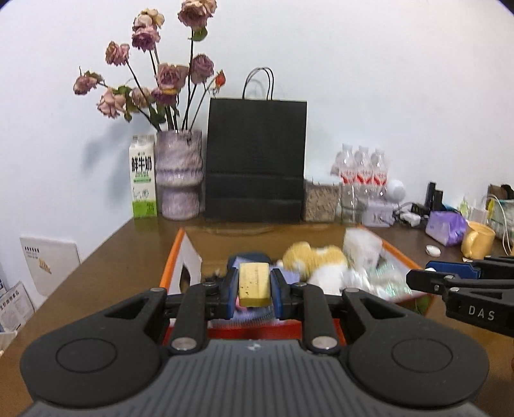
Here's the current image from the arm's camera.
The black paper bag is roughly 0.258 metres across.
The depth of the red cardboard box is 0.281 metres.
The purple pouch and the yellow eraser block differ in depth, and the closer of them is the yellow eraser block.
Comparing the black paper bag with the yellow plush toy, the object at greater depth is the black paper bag.
